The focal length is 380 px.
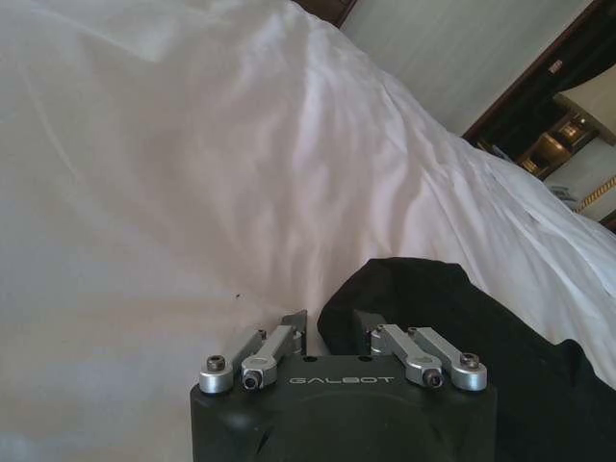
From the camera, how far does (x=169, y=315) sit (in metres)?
0.155

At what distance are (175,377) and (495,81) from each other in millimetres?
3802

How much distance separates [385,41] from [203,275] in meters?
3.409

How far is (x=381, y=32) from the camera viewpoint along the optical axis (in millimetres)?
3064

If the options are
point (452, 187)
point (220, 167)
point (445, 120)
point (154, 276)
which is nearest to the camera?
point (154, 276)

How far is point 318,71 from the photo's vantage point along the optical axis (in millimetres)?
634

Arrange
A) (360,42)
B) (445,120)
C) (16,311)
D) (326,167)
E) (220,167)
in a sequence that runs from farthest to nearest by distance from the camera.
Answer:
1. (445,120)
2. (360,42)
3. (326,167)
4. (220,167)
5. (16,311)

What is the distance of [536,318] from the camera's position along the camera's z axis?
1.442 feet

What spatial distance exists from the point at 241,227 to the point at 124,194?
0.233ft

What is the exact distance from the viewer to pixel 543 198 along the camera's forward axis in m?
1.191

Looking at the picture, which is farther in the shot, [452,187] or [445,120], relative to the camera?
[445,120]

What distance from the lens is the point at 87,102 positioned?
186mm

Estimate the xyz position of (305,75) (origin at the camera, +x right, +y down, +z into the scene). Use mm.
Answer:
(-6, -240, 564)

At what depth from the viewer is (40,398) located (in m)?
0.105

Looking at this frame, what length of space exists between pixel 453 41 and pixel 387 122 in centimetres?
300.8

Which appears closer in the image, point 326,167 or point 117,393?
point 117,393

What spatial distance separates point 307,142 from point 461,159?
76.5 cm

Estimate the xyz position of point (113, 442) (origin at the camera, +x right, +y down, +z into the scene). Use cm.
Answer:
(-5.8, 6.1, 11.2)

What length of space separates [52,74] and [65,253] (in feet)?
0.330

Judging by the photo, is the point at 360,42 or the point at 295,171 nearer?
the point at 295,171

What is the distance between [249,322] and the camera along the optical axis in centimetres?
18.3

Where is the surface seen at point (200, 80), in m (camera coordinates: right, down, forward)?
(-0.089, -0.128, 0.311)

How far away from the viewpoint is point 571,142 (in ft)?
7.396
